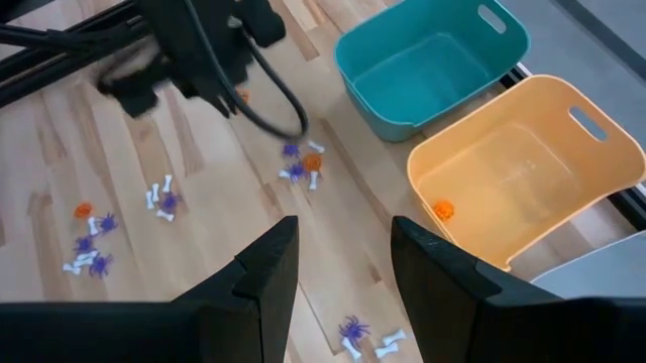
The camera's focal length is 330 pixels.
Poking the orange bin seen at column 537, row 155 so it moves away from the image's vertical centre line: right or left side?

left

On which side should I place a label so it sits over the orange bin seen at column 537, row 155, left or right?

right

